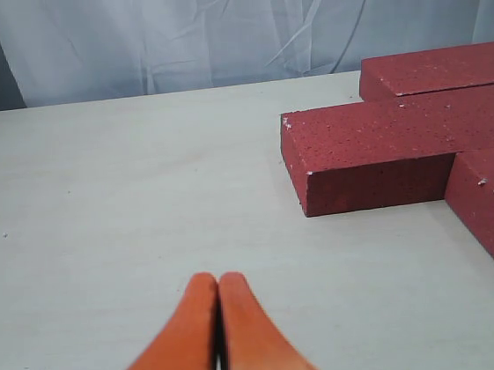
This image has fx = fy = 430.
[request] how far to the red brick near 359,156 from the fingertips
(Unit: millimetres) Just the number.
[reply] 305
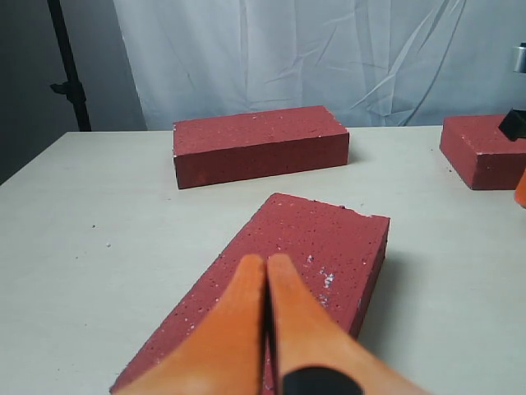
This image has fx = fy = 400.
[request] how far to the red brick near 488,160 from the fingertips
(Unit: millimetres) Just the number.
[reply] 449
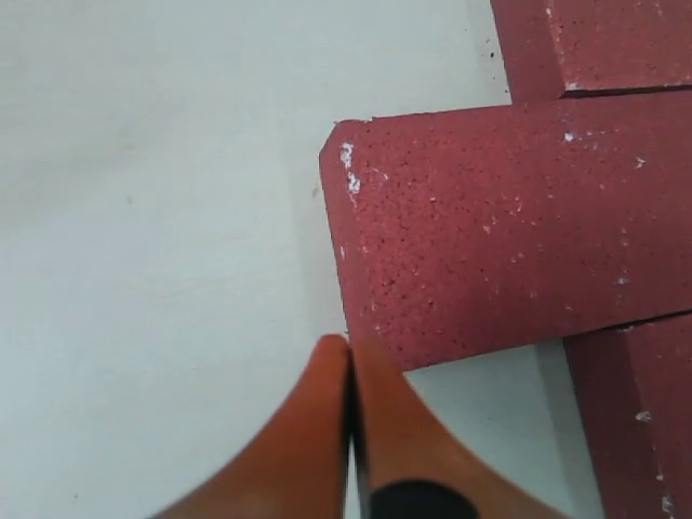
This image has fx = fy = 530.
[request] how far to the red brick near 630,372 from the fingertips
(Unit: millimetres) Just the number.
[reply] 202
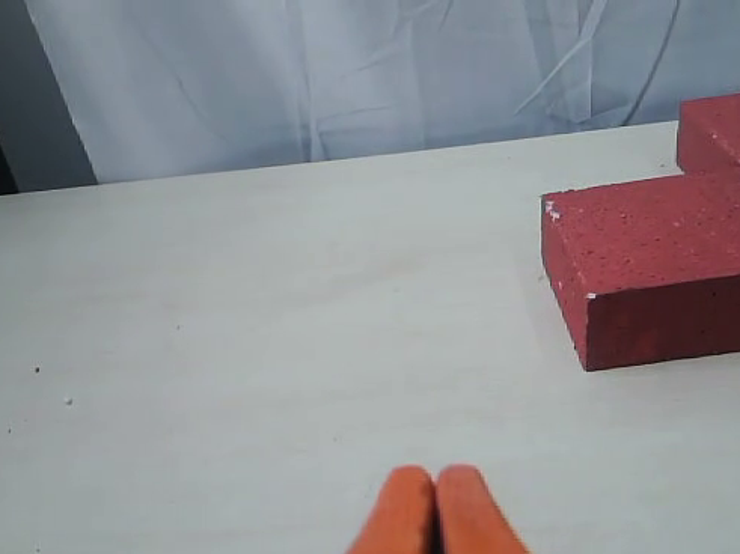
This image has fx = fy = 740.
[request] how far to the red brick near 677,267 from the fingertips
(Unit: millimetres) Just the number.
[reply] 305
